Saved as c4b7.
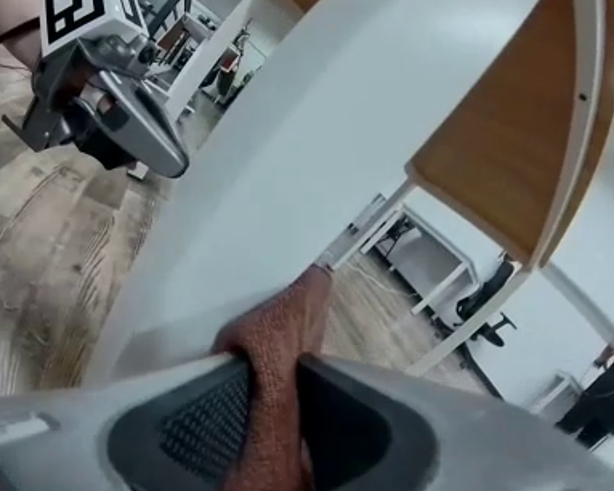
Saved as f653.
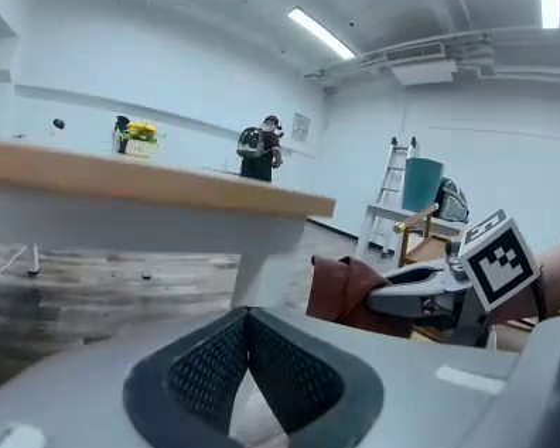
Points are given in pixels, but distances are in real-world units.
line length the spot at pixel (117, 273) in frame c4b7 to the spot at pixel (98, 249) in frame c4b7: 6.7 cm
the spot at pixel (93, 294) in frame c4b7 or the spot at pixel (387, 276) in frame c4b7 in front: the spot at pixel (93, 294) in frame c4b7
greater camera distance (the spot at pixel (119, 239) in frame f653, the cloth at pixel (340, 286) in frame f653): the cloth at pixel (340, 286) in frame f653
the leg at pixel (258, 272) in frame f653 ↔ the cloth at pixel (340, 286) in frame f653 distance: 10.6 cm
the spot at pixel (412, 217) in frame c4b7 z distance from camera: 254.4 cm
